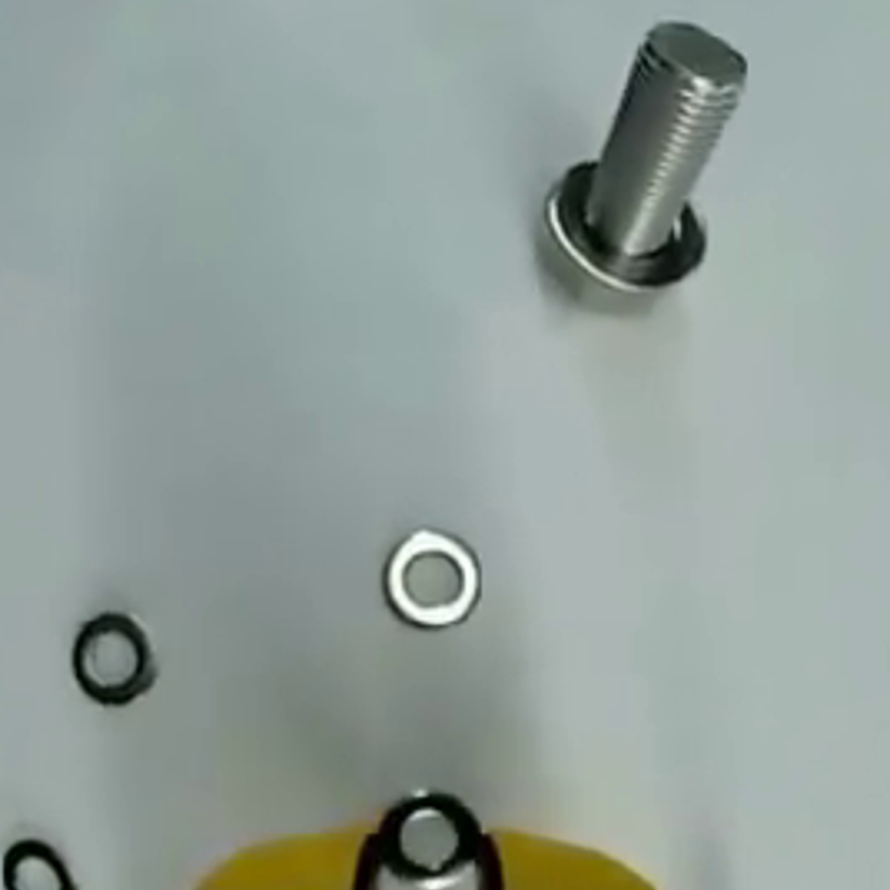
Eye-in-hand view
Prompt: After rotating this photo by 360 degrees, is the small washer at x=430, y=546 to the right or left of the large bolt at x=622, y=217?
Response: Left

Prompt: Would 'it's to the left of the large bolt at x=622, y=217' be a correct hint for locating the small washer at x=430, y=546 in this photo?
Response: Yes

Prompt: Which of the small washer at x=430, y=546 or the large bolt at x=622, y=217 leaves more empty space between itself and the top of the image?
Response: The small washer

